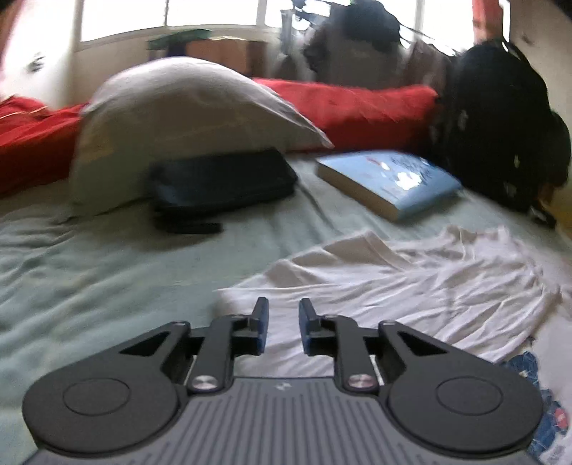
<question>Which of the point at [214, 361] and the point at [418, 257] is at the greater distance from the camera?</question>
<answer>point at [418, 257]</answer>
<question>Report the point-to-point distance between the point at [461, 90] and the point at [254, 33]. In centimetres, please. Number only.</question>
<answer>187.2</answer>
<question>Camera-to-point at [254, 33] range, in centimetres? Number only.</question>
<answer>163.9</answer>
<question>The point at [400, 159] or the point at [338, 253], which one's closer?</question>
<answer>point at [338, 253]</answer>
<question>which is deeper the point at [461, 90] or the point at [232, 47]</question>
<answer>point at [232, 47]</answer>
<question>The point at [418, 257] to the point at [338, 253], how far, in centimetres? Number only.</question>
<answer>10.0</answer>
<question>What's the length of the vector from the point at [400, 159] to the point at [232, 47], in centimetres? Number only.</question>
<answer>131.3</answer>
